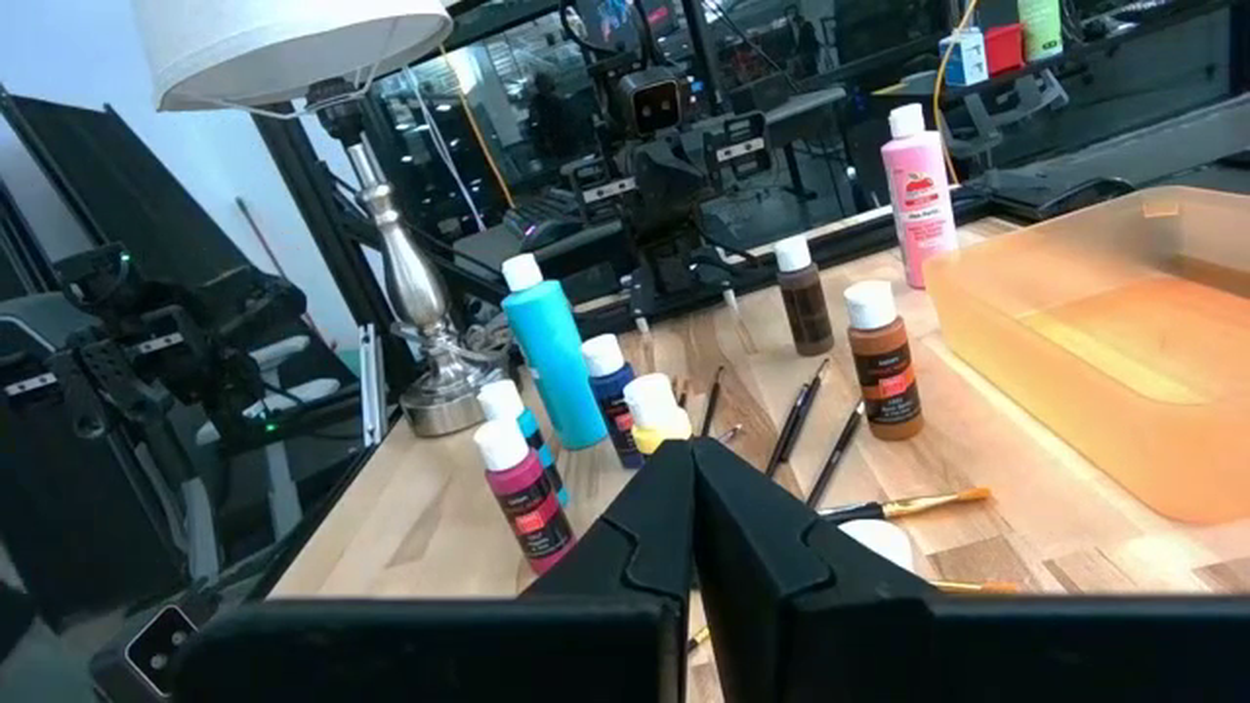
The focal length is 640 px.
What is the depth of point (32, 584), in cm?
220.7
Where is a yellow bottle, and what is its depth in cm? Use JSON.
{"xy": [661, 420], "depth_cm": 35.6}
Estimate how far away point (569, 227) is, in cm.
110.6
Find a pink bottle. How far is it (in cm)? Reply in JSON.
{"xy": [913, 153], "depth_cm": 54.8}
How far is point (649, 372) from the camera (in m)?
0.634
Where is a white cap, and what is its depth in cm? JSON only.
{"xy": [497, 438], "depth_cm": 36.7}
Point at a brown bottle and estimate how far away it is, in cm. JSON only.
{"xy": [879, 332], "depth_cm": 37.8}
